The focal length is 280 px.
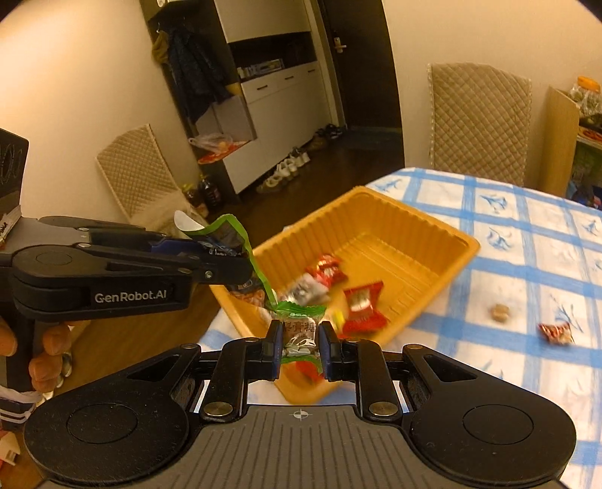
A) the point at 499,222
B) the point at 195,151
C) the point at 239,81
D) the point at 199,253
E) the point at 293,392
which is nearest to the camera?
the point at 199,253

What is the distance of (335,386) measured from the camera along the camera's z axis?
0.21m

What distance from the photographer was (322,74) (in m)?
2.52

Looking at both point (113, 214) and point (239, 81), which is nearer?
point (113, 214)

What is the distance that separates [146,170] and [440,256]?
1.79 meters

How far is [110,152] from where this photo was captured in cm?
137.9

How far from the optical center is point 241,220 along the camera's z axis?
1.99 meters

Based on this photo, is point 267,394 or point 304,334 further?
point 267,394

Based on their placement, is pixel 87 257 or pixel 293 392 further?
pixel 293 392

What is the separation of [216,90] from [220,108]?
203 mm

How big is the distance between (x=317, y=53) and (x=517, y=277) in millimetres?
3026

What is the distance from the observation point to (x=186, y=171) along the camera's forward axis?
1997 millimetres

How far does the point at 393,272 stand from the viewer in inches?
14.31

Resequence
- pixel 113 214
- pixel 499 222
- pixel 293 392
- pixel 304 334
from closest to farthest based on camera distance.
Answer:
pixel 304 334 < pixel 293 392 < pixel 499 222 < pixel 113 214

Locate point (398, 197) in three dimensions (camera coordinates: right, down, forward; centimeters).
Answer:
(18.0, -11.6, 48.9)

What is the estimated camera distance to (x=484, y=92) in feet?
2.42

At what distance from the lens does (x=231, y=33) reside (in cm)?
153.9

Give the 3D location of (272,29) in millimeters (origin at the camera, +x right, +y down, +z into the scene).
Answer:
(-245, -2016, 1829)

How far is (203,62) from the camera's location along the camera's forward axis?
1.58 m

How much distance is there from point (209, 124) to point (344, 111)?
1.61 metres

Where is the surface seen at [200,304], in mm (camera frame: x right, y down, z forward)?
(-552, 240, 1469)

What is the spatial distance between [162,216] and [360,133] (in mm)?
2255

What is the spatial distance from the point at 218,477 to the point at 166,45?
2.28 m
